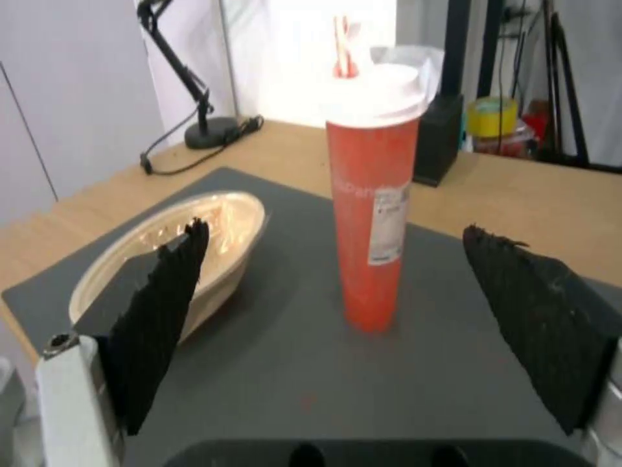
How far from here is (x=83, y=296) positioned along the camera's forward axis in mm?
307

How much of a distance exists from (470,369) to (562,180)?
0.39m

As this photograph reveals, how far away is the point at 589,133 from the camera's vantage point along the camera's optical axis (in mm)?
2260

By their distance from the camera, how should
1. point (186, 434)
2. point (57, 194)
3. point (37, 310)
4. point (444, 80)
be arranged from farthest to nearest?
1. point (57, 194)
2. point (444, 80)
3. point (37, 310)
4. point (186, 434)

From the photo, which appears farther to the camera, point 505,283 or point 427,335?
point 427,335

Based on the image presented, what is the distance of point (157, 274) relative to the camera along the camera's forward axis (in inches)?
3.50

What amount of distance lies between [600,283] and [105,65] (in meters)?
1.29

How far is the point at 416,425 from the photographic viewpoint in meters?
0.27

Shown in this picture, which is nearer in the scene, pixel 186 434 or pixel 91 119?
pixel 186 434

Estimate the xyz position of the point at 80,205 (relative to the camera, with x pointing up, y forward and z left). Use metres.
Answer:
(0.042, 0.642, 0.474)

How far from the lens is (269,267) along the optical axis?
433mm

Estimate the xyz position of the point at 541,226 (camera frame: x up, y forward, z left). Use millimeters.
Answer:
(6, 437, -326)

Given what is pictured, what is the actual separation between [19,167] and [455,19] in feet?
3.92

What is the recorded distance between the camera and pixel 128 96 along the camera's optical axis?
110.8 cm

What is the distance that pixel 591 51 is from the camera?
2115 millimetres

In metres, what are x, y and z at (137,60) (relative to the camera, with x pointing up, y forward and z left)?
(0.458, 1.109, 0.616)

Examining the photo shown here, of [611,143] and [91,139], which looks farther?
[611,143]

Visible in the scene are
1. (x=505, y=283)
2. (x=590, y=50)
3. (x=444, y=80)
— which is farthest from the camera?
(x=590, y=50)

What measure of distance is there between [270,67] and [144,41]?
1.835 feet

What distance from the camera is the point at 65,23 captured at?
92.7cm

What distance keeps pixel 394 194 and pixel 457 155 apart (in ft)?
1.40

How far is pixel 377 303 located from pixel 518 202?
12.84 inches

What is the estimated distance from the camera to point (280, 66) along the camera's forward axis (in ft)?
2.82
